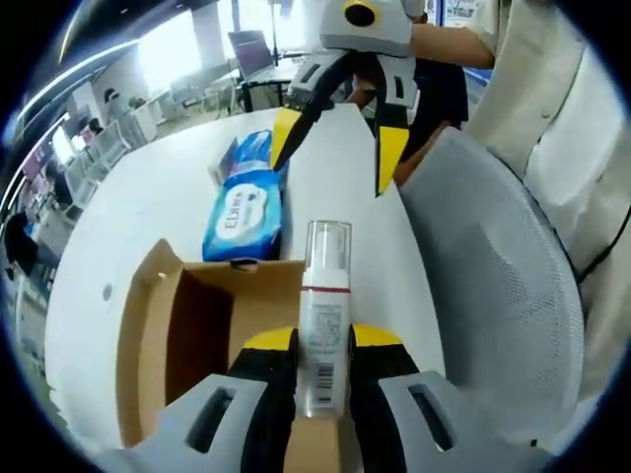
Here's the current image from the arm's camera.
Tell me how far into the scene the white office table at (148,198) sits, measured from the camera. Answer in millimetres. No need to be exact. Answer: 394 millimetres.
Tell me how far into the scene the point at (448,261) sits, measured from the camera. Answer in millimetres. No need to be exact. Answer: 283 millimetres.
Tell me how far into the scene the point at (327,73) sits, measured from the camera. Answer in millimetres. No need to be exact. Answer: 118 millimetres.
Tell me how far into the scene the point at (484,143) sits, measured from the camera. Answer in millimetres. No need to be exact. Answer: 212 millimetres.
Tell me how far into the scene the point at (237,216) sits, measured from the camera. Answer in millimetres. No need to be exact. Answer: 283 millimetres.
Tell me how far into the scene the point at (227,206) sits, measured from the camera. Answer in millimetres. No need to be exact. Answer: 297 millimetres.
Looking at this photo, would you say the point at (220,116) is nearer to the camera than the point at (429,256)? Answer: No.
